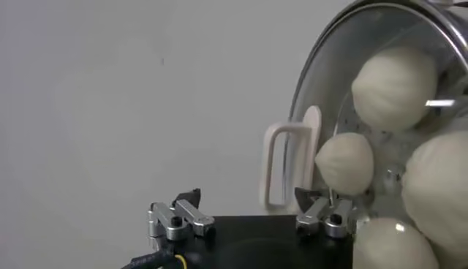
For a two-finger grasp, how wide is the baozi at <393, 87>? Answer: Just about 6 cm.
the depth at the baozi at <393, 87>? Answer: 20 cm, roughly.
